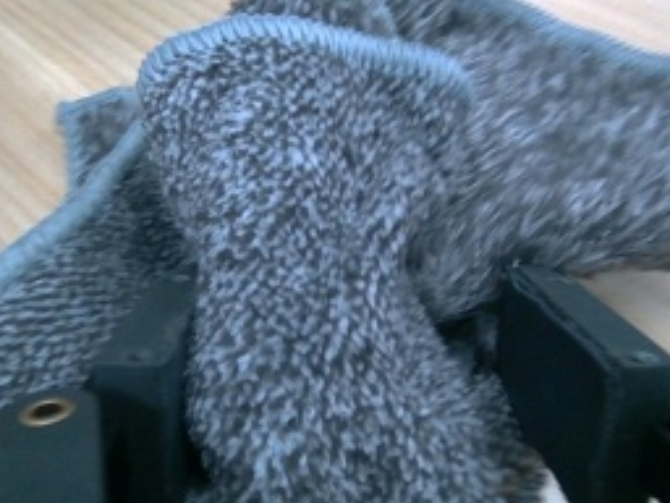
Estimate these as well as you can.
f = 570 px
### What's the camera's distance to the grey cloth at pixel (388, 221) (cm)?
It's 8.5 cm away.

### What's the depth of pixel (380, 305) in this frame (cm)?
7.6 cm.

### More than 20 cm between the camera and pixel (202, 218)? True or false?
False

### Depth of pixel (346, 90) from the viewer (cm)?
The depth is 9.0 cm.

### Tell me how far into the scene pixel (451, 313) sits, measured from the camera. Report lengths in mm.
98 mm from the camera.

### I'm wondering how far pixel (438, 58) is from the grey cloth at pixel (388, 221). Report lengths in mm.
Approximately 33 mm.

